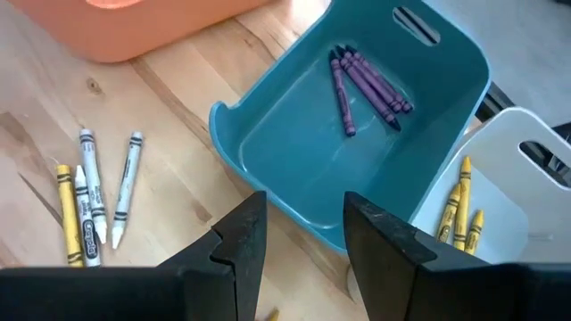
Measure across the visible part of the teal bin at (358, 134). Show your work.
Physical size ≈ 14.4 cm
Edge pixels: (285, 51), (437, 173)
Size in the image = sqrt((437 - 285)^2 + (173 - 51)^2) = 195 px
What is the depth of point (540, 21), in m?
1.601
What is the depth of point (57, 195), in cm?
22.2
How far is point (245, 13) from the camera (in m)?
0.293
